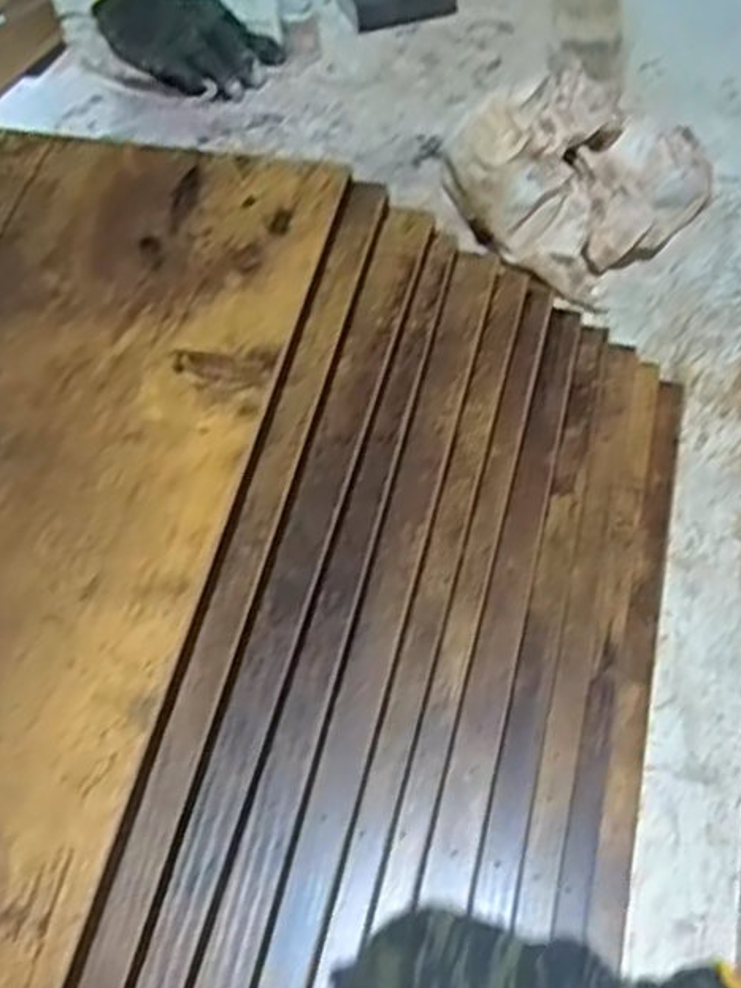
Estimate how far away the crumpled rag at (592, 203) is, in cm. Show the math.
Opposite edges: (493, 91), (654, 254)
True span ≈ 16.7 cm
Span in the image = √((654 - 493)² + (254 - 91)²) = 229 px
Focal length ≈ 950 px
Distance from the camera = focal length · true span / span in the image = 950 · 16.7 / 229 = 69.3 cm
